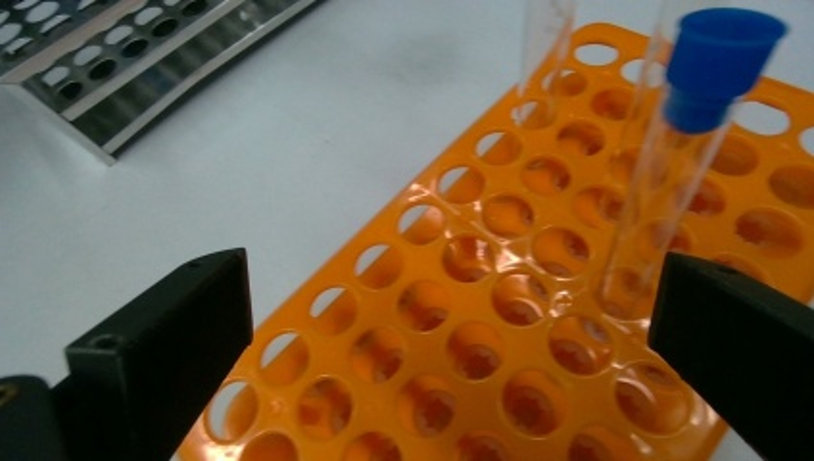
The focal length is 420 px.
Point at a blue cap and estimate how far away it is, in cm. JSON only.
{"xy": [730, 35], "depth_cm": 7.4}
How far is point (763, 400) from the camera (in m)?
0.066
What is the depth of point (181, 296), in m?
0.071
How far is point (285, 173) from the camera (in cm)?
24.5
